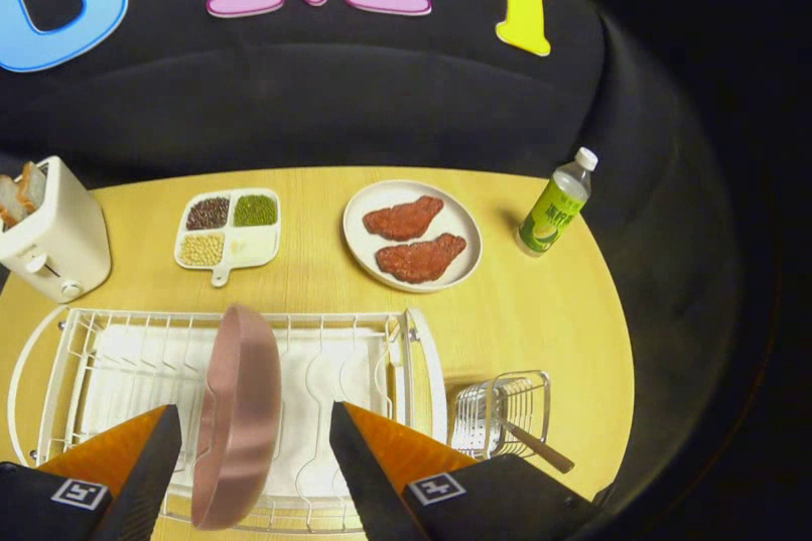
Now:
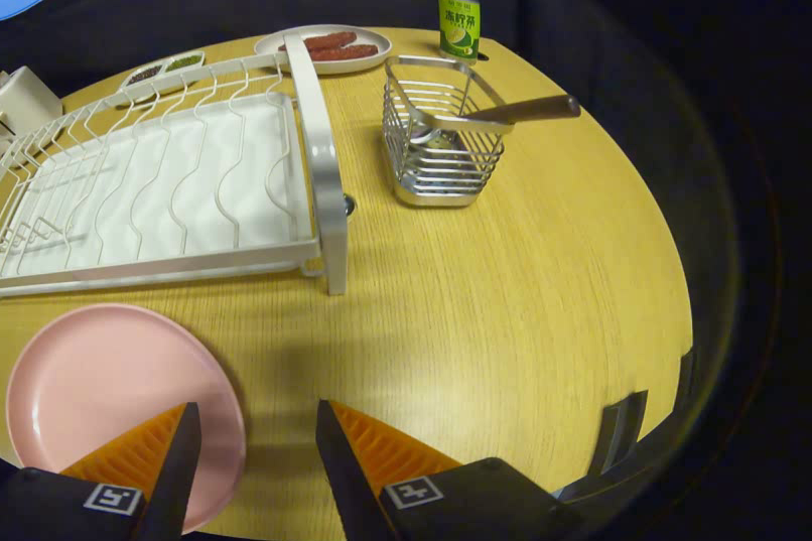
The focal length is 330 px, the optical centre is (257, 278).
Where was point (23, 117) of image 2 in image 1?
[69, 260]
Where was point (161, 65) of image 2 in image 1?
[227, 201]
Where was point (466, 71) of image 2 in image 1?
[543, 396]
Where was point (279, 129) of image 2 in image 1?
[369, 382]
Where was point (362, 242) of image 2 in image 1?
hidden
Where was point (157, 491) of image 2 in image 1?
on the gripper
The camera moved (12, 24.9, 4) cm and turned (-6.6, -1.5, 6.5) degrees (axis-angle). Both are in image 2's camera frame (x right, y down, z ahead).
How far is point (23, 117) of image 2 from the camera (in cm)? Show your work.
In image 1: (69, 260)
Lens distortion: too large to triangulate
Depth by eye ≈ 36.2 cm
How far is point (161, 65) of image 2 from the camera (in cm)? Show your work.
In image 1: (227, 201)
Lens distortion: too large to triangulate
Depth by eye ≈ 46.6 cm
